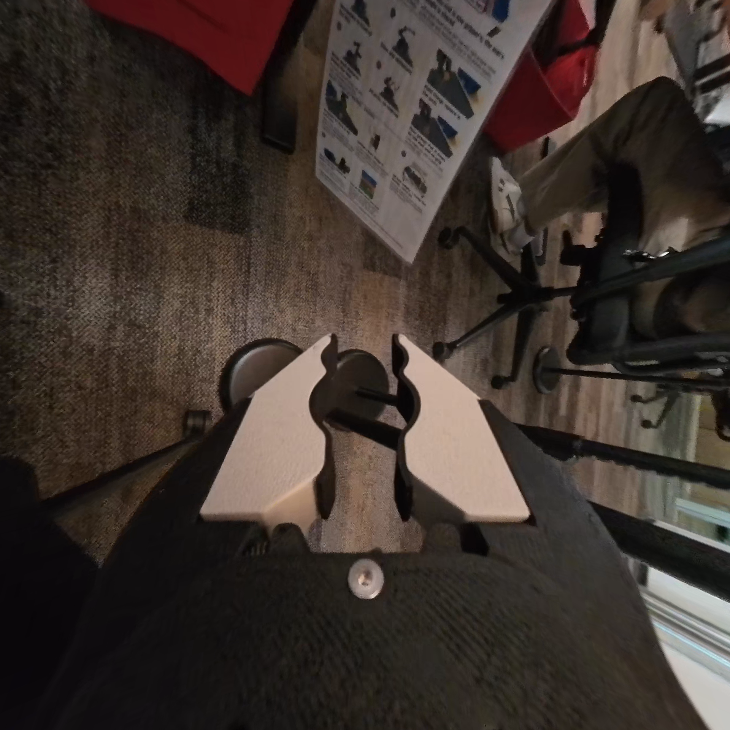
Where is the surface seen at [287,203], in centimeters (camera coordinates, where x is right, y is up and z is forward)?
(-19.5, 40.5, 76.9)

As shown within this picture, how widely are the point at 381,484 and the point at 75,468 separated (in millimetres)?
766

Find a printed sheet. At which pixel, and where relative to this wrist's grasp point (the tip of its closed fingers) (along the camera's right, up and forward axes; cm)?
[406,114], offset (6.0, 34.6, 28.9)

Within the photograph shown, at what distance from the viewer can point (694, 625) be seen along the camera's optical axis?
2.194 m

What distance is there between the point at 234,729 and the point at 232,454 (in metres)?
0.047

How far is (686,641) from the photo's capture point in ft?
6.845

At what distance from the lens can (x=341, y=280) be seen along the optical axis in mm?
873

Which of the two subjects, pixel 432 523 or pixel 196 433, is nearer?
pixel 432 523

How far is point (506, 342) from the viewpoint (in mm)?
1352

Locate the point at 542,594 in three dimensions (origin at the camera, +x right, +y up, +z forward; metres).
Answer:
(0.028, -0.036, 0.048)

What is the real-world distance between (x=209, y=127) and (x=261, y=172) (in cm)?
12.4

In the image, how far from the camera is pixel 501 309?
1.074 meters

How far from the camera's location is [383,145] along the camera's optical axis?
0.499 m

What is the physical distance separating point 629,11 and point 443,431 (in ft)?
10.209

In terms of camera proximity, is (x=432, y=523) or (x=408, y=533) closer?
(x=432, y=523)

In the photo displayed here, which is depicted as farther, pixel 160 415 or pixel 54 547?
pixel 160 415

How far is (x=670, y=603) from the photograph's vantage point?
238.4 cm

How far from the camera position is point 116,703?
38mm
